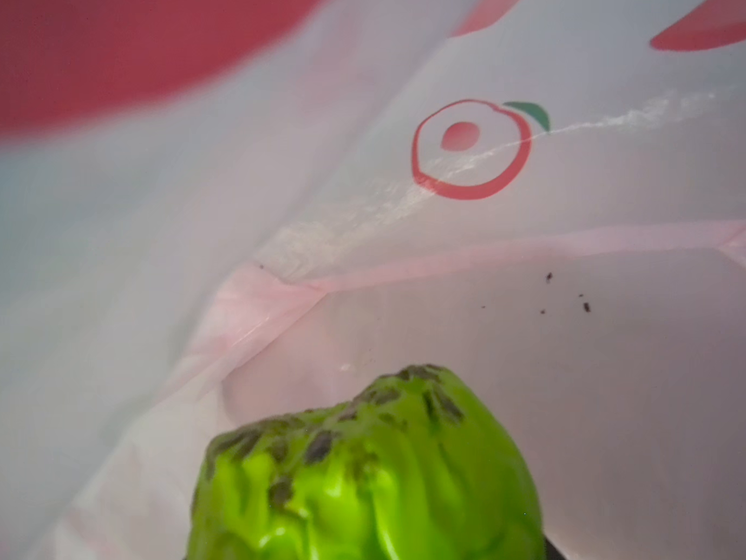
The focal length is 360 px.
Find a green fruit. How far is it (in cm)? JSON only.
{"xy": [365, 512], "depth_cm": 5.7}
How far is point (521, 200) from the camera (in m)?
0.19
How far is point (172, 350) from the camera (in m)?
0.25
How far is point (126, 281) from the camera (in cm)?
28.8
